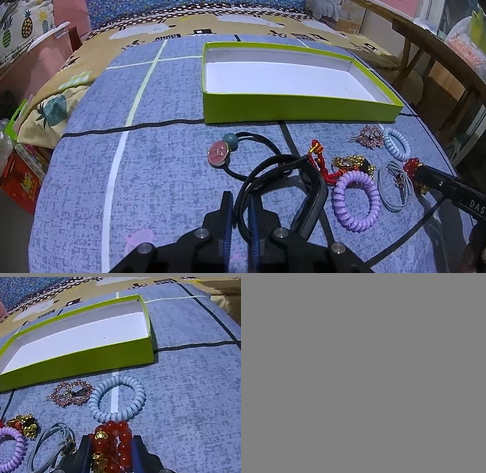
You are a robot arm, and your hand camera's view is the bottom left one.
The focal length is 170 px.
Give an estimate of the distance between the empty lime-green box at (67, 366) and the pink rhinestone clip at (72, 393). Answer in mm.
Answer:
roughly 33 mm
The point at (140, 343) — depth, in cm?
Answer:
roughly 17.1 cm
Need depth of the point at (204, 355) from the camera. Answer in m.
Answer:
roughly 0.176 m
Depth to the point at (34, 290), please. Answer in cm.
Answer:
roughly 124.5 cm
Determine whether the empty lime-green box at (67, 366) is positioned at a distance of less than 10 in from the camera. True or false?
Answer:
true
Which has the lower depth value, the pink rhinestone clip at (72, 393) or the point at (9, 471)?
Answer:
the point at (9, 471)
